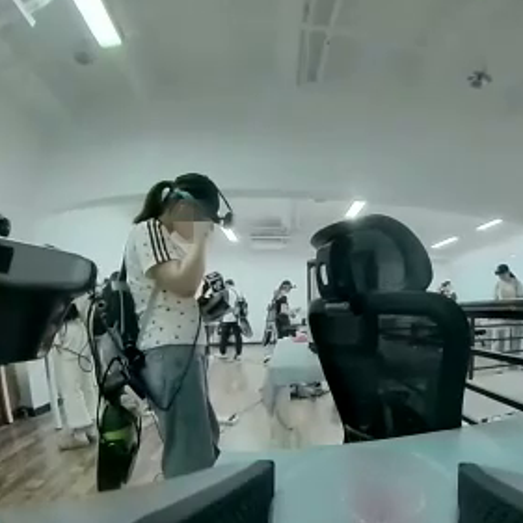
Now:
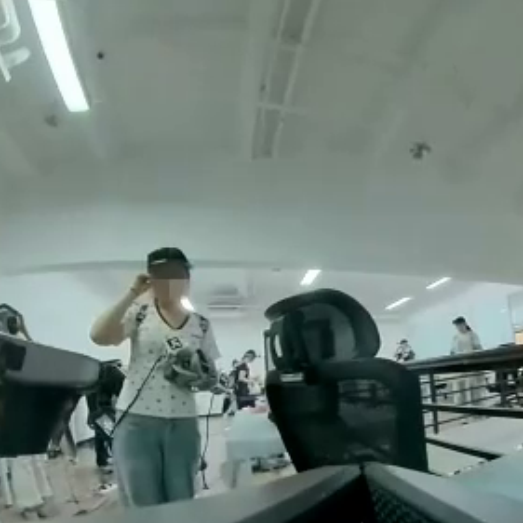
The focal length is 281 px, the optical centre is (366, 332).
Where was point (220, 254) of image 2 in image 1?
[262, 183]
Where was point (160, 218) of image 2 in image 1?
[199, 147]
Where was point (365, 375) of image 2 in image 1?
[414, 309]
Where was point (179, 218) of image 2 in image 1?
[218, 147]
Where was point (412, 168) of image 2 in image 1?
[468, 98]
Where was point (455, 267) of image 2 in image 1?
[508, 209]
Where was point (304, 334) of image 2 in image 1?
[351, 262]
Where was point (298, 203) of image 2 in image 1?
[344, 132]
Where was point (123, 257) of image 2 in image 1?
hidden
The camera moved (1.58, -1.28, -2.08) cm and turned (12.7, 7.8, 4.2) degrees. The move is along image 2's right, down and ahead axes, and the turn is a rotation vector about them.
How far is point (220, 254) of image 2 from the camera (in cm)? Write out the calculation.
Same point in image 1: (262, 183)
Lens distortion: too large to triangulate
Depth by eye: about 261.2 cm
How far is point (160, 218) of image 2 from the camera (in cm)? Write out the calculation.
Same point in image 1: (199, 147)
Lens distortion: too large to triangulate
Depth by eye: about 235.1 cm
